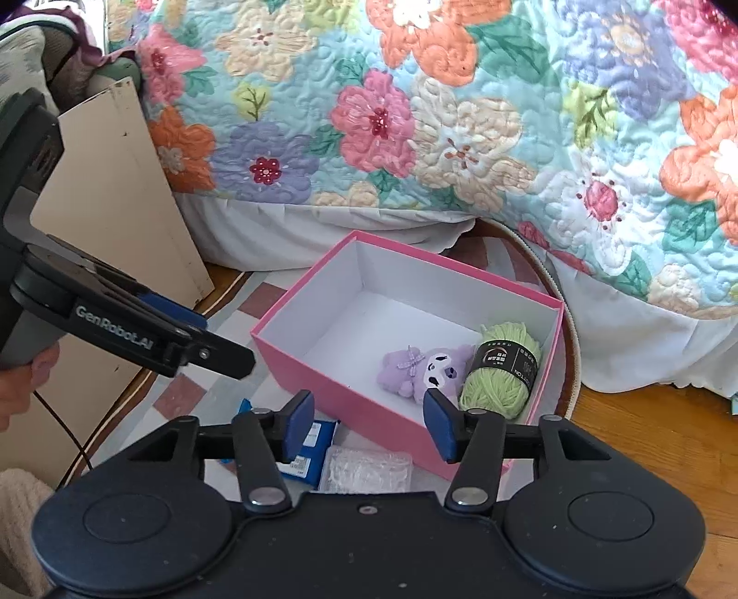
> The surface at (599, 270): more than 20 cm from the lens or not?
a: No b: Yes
b
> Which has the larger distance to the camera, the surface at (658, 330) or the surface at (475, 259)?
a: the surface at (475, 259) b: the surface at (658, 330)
a
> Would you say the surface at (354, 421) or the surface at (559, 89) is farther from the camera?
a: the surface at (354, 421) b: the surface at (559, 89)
a
